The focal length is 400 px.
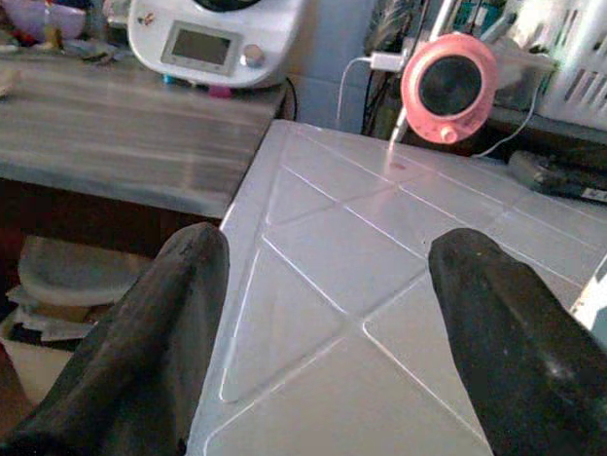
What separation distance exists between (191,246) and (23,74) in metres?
0.628

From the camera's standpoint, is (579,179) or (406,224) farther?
(579,179)

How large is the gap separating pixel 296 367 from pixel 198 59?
1.973ft

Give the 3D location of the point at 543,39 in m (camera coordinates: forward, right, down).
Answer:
(0.617, 0.379, -0.297)

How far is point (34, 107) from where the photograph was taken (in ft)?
1.419

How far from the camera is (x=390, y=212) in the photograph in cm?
37.4

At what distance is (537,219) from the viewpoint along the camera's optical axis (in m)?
0.437

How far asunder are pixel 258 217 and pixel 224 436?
0.186m

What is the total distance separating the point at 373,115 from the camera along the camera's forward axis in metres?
0.862

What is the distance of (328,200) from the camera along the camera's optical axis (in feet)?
1.224

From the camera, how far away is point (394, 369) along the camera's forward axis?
0.196 meters

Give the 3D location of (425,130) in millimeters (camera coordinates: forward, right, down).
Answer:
(596, 186, -149)

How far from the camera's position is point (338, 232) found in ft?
1.043

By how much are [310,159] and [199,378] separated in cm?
41.0

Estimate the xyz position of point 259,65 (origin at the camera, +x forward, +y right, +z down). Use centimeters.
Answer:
(64.9, -7.4, -27.0)

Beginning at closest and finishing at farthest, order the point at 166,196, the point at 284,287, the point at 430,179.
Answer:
the point at 284,287, the point at 166,196, the point at 430,179

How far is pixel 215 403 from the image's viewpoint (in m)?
0.160

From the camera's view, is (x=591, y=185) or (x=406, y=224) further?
(x=591, y=185)

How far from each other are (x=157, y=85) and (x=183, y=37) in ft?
0.316

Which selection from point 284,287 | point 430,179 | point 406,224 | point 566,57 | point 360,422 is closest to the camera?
point 360,422

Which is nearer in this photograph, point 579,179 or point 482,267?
point 482,267

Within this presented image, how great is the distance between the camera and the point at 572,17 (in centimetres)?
56.6

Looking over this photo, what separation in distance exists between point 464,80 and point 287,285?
45.6 centimetres
